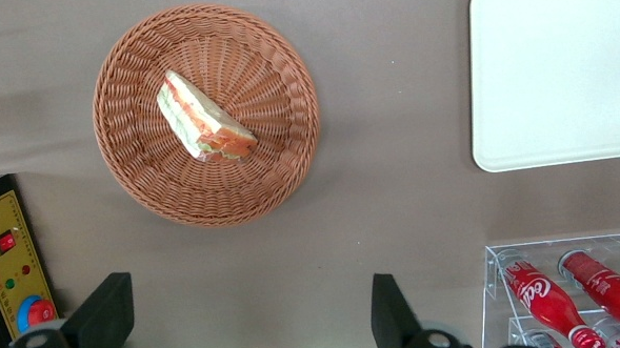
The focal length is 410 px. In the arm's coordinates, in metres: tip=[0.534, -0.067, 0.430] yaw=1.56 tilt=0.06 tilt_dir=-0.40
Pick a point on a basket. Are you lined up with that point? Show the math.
Basket: at (135, 177)
Where the gripper would land: (282, 120)
Error right in the image ≈ -0.203 m
Error up in the image ≈ -0.072 m
Image right, in the arm's axes = (cos(yaw), sin(yaw)) = (cos(1.56), sin(1.56)) = (0.011, 1.000)
Image up, in the arm's axes = (-sin(yaw), cos(yaw)) = (-1.000, 0.011)
Move = error right × image right + error up × image up = -0.203 × (0.011, 1.000) + (-0.072) × (-1.000, 0.011) = (0.070, -0.204) m
Goal = tip + move = (0.534, -0.067) + (0.070, -0.204) = (0.604, -0.271) m
Length of the move = √(0.070² + (-0.204)²) = 0.216 m
Lined up (within 0.02 m)? 0.216 ≥ 0.02, so no
